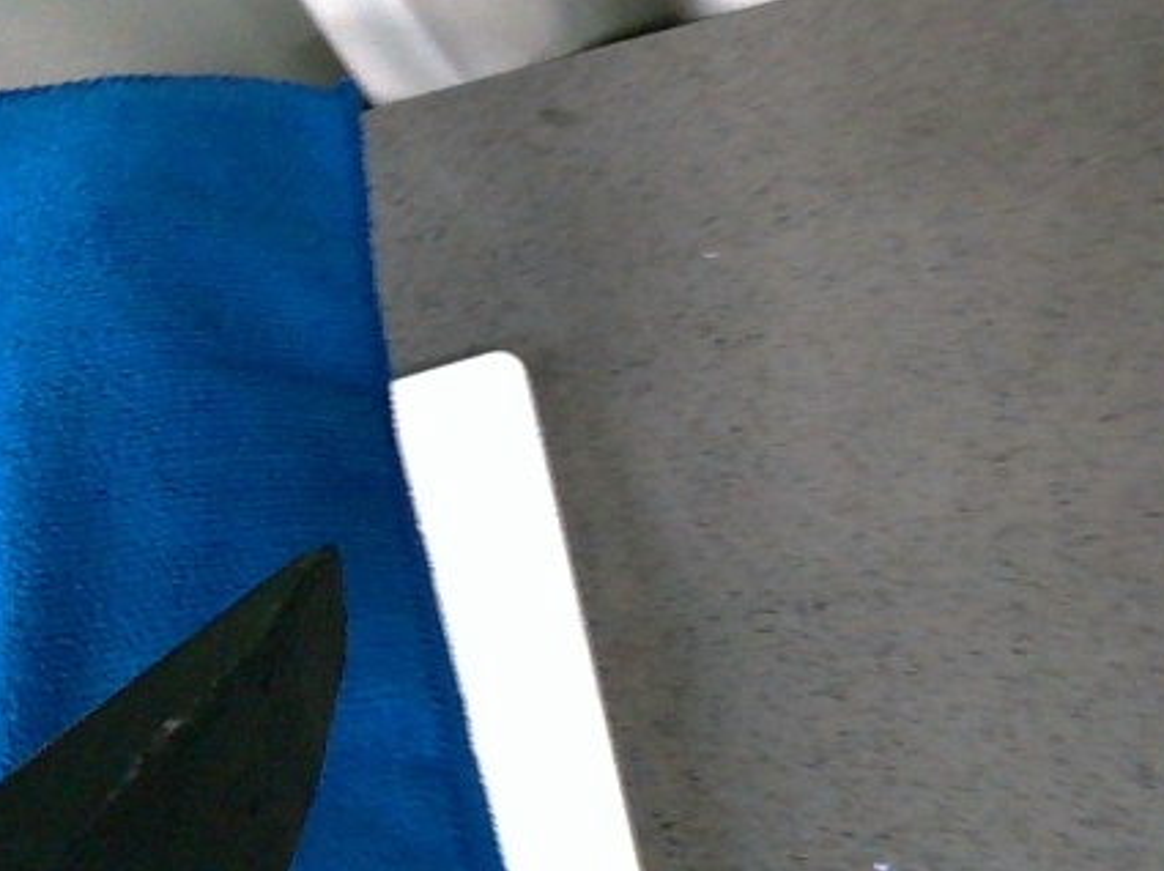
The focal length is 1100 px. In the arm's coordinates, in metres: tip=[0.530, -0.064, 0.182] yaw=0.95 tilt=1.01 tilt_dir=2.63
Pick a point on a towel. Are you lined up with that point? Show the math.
Towel: pixel (157, 362)
Where the gripper would land if it went straight down: (832, 825)
Gap right in the image: about -0.140 m
Gap up in the image: about 0.082 m
Image right, in the arm's axes = (cos(yaw), sin(yaw)) = (cos(0.95), sin(0.95)) = (0.582, 0.813)
Image up, in the arm's axes = (-sin(yaw), cos(yaw)) = (-0.813, 0.582)
Move = gap right * image right + gap up * image up = -0.140 * (0.582, 0.813) + 0.082 * (-0.813, 0.582) = (-0.148, -0.066) m
Goal = tip + move = (0.530, -0.064) + (-0.148, -0.066) = (0.382, -0.130) m
Length of the move = sqrt((-0.148)^2 + (-0.066)^2) = 0.162 m
Lined up (within 0.02 m)? 0.162 >= 0.02, so no
